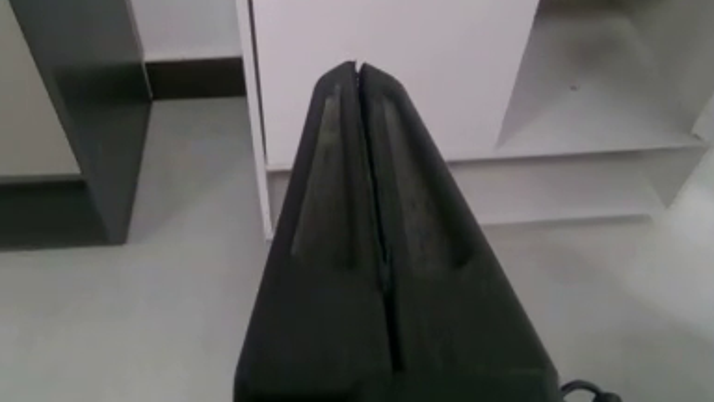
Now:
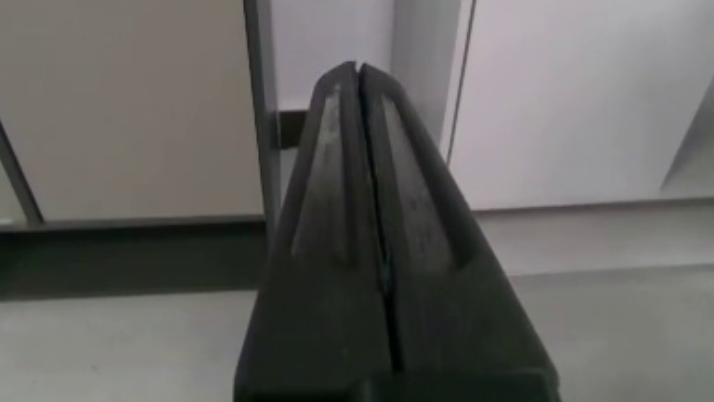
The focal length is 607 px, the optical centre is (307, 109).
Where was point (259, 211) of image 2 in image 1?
[75, 170]
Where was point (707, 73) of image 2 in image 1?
[522, 27]
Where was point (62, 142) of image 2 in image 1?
out of view
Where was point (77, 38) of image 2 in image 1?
out of view
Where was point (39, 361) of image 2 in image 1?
out of view
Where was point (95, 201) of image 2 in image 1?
out of view
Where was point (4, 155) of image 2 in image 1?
out of view
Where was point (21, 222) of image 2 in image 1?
out of view
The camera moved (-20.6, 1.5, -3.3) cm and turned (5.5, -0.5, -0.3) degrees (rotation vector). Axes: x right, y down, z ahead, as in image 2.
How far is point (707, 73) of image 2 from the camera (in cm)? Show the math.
Same point in image 1: (522, 27)
Lens distortion: too large to triangulate
Estimated depth ≈ 63.3 cm
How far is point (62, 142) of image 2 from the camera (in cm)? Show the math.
Same point in image 1: out of view, so can't triangulate
Estimated depth ≈ 63.0 cm
